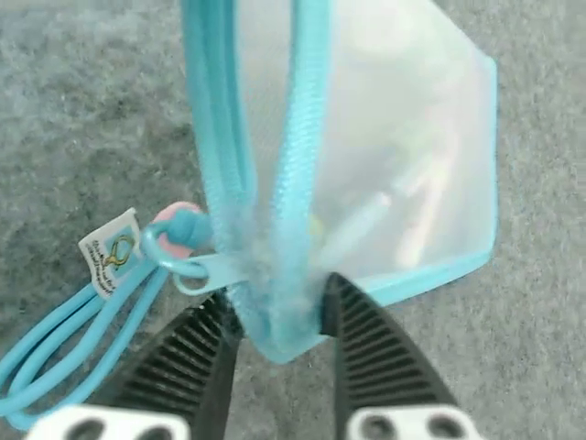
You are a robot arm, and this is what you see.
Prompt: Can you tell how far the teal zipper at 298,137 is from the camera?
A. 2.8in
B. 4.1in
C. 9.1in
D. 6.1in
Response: B. 4.1in

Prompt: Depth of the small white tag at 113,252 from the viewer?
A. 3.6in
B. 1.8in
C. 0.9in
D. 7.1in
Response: D. 7.1in

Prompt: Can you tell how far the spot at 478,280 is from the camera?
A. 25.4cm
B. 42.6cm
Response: A. 25.4cm

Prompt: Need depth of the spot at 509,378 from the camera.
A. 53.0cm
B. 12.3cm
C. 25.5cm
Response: C. 25.5cm

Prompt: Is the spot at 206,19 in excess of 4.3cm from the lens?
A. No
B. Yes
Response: B. Yes

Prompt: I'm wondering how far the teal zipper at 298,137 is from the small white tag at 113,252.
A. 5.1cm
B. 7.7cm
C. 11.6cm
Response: C. 11.6cm

